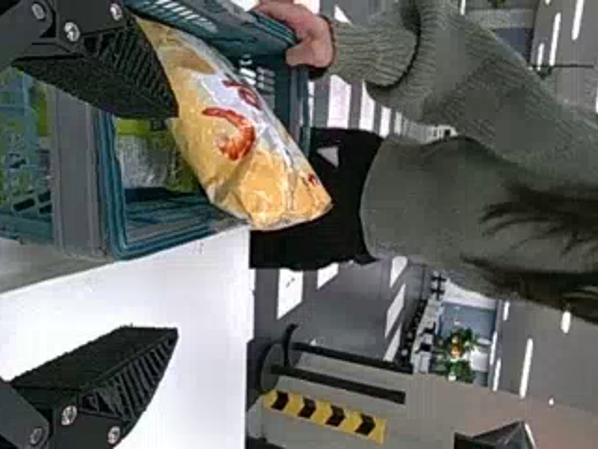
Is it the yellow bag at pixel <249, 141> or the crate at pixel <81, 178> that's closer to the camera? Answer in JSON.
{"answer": "crate"}
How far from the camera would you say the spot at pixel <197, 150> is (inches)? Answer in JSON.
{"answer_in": 14}
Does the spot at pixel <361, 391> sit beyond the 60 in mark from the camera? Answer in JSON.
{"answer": true}
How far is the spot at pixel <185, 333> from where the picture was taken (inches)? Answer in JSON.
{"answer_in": 24}
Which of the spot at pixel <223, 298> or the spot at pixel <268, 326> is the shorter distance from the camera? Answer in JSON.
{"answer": "spot at pixel <223, 298>"}
